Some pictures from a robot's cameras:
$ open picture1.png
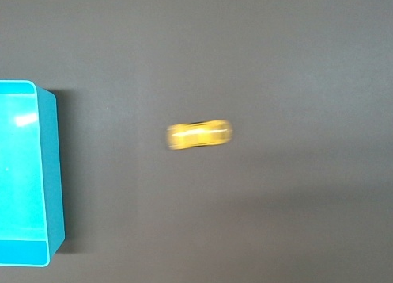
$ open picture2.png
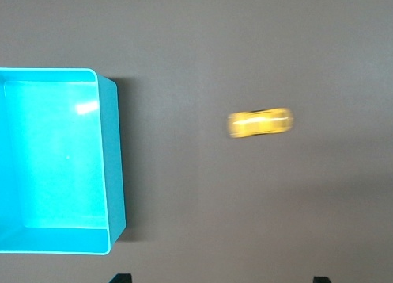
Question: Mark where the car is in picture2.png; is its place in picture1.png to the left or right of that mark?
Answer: left

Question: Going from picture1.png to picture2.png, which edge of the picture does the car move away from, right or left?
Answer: left

